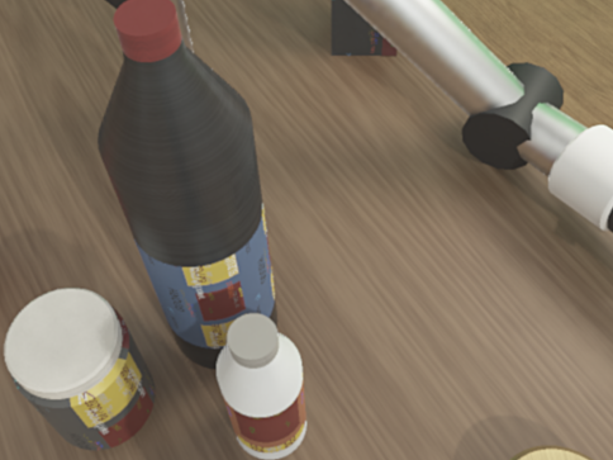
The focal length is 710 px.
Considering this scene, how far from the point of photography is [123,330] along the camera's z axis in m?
0.480

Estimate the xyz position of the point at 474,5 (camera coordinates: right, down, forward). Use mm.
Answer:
(455, -612, 2000)

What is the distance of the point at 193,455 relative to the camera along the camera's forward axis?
526 mm

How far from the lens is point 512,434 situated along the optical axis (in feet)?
1.745

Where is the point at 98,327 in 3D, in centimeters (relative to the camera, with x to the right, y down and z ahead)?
(-13.8, 6.4, 46.2)

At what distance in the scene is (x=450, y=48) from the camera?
1.883 ft

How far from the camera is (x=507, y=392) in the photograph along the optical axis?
1.805 ft

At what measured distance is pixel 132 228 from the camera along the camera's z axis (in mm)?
431

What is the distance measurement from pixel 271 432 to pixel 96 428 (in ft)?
0.407

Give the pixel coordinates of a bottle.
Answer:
(186,180)

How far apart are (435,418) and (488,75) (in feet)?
0.905

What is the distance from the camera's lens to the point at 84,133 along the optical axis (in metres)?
0.716

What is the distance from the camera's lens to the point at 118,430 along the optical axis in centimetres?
50.7
